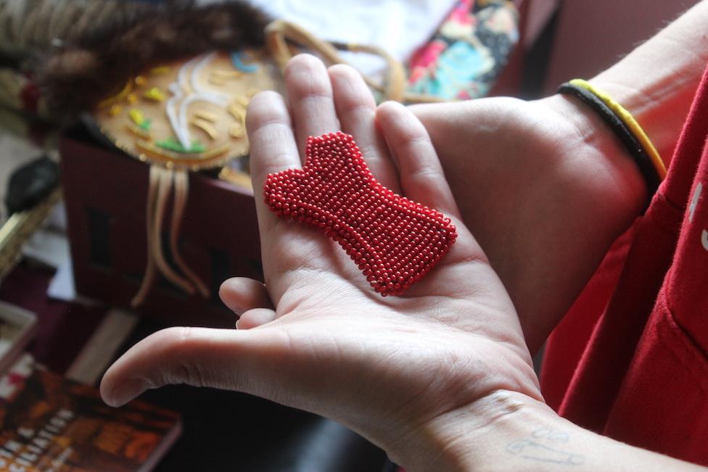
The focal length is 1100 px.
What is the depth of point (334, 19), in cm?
54.9
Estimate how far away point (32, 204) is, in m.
0.500
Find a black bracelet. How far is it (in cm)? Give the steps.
Pixel: (619, 133)
Endpoints: (566, 82), (659, 182)
Apparent size = √((659 - 566)² + (182 - 82)²) = 137 px
Real size ≈ 5.1 cm
Distance from the camera = focal length · real size / apparent size = 1100 · 5.1 / 137 = 40.9 cm
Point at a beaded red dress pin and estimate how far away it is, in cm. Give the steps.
Pixel: (360, 214)
Endpoints: (288, 169), (433, 265)
Apparent size = √((433 - 288)² + (265 - 169)²) = 174 px
Real size ≈ 6.2 cm
Distance from the camera = focal length · real size / apparent size = 1100 · 6.2 / 174 = 39.2 cm
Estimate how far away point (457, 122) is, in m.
0.425
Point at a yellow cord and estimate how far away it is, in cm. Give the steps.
Pixel: (628, 124)
Endpoints: (582, 79), (665, 176)
Apparent size = √((665 - 582)² + (176 - 79)²) = 128 px
Real size ≈ 4.7 cm
Distance from the camera = focal length · real size / apparent size = 1100 · 4.7 / 128 = 40.4 cm
